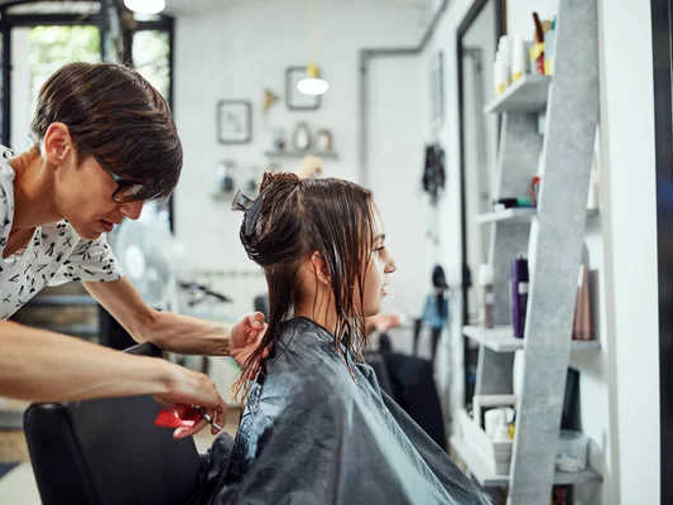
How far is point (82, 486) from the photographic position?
0.93 metres

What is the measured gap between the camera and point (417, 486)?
3.90 ft

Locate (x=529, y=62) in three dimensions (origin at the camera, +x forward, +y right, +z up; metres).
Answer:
(2.22, 0.67, 0.66)

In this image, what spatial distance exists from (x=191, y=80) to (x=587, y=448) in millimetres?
4439

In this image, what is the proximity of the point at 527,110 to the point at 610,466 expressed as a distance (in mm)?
1240

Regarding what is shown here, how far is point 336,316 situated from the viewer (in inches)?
53.8

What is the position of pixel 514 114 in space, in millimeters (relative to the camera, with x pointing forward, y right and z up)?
(2355, 653, 507)

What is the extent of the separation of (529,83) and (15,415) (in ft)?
14.5

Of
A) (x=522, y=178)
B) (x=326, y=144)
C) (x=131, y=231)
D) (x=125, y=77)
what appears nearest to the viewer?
(x=125, y=77)

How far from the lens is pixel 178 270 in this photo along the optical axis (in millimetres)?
5119

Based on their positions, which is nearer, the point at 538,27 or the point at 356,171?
the point at 538,27

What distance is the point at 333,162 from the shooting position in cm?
542

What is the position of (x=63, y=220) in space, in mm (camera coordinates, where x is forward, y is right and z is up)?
(1352, -579, 68)

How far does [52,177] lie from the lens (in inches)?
45.5

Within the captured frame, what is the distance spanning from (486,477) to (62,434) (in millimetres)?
1520

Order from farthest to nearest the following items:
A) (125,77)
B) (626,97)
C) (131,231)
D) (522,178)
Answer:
(131,231)
(522,178)
(626,97)
(125,77)

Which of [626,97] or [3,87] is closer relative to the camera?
[626,97]

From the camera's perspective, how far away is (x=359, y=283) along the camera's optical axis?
1.36 m

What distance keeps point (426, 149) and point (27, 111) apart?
3540 mm

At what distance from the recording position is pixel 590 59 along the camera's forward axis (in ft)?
6.38

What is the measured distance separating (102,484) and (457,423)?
7.03ft

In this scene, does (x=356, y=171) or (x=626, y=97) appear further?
(x=356, y=171)

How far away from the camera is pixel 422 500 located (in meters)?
1.17
